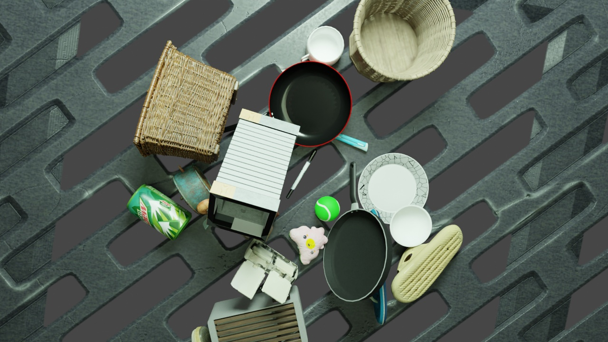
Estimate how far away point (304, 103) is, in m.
1.07
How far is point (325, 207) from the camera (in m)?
1.10
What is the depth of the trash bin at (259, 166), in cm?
101.6
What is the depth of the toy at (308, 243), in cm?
114.5
